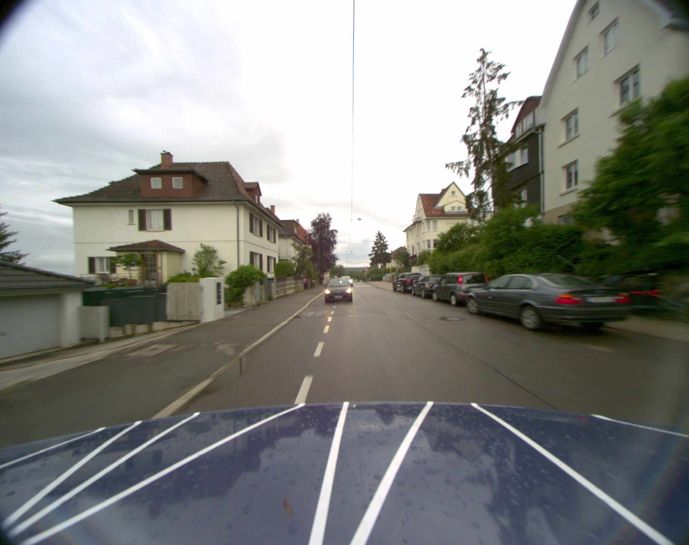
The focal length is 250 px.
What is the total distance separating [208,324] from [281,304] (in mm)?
4654

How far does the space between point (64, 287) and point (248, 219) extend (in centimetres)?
1182

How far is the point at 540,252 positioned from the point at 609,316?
8.62m

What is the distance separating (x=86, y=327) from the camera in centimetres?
938

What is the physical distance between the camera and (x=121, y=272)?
17.2m

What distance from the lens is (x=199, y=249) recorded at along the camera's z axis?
1872cm

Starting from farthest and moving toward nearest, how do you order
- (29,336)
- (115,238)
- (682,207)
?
1. (115,238)
2. (29,336)
3. (682,207)

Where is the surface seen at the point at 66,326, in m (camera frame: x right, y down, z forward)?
(-10.20, 1.98, 9.21)

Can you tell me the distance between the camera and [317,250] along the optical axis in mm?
48062

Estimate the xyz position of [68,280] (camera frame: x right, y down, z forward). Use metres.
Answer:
(-10.18, 0.32, 9.29)

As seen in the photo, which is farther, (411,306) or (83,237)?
(83,237)

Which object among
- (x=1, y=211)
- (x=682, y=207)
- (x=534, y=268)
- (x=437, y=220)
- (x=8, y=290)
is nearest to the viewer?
(x=682, y=207)

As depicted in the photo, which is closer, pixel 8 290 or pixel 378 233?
pixel 8 290

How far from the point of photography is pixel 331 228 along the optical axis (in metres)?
48.6

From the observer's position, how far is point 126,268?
17.3 metres

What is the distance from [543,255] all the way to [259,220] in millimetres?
20328

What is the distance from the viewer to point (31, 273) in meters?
8.61

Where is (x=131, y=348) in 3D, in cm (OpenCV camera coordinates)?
(-532, 189, 624)

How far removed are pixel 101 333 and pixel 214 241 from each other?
34.4 ft

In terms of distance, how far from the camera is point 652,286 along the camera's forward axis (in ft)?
22.1

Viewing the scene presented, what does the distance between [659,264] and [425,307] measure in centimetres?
716

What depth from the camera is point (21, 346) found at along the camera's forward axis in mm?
8274

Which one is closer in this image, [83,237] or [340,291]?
[340,291]
